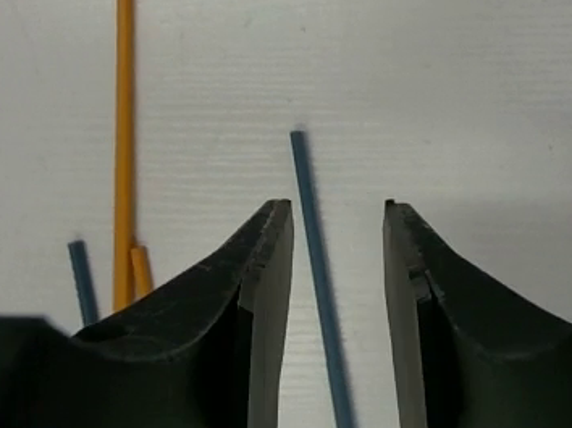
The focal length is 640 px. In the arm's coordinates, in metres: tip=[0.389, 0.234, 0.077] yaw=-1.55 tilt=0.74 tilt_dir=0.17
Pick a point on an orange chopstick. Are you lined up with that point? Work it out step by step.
Orange chopstick: at (125, 97)
Spot straight below the gripper: (368, 160)
Offset right in the picture: about -0.088 m
Offset up in the picture: about 0.023 m
Picture right, in the arm's axes = (cos(yaw), sin(yaw)) = (cos(-1.55), sin(-1.55)) = (0.021, -1.000)
Picture up, in the arm's axes = (-sin(yaw), cos(yaw)) = (1.000, 0.021)
Move = offset right * picture right + offset up * picture up = -0.088 * (0.021, -1.000) + 0.023 * (1.000, 0.021) = (0.021, 0.088) m
Goal = tip + move = (0.389, 0.234) + (0.021, 0.088) = (0.410, 0.322) m
Distance to move = sqrt(0.021^2 + 0.088^2) = 0.090 m
Lined up (within 0.02 m)? 0.090 >= 0.02, so no
